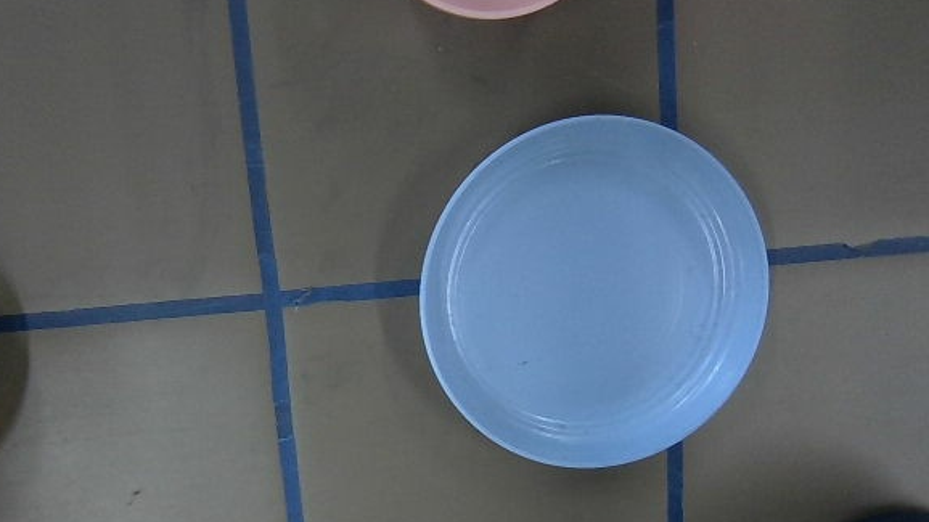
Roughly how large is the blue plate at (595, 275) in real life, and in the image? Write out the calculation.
Real size ≈ 20.3 cm
Edge pixels: (594, 116), (594, 466)
Size in pixels = 466 - 116 = 350 px
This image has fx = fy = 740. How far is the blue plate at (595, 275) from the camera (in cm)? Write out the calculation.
Distance from the camera = focal length × real size / size in pixels = 740 × 20.3 / 350 = 42.9 cm
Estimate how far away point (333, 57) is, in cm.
41.9
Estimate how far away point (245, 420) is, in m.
0.452
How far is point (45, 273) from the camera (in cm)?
43.1
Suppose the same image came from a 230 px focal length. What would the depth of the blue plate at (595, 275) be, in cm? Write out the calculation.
Distance from the camera = focal length × real size / size in pixels = 230 × 20.3 / 350 = 13.3 cm
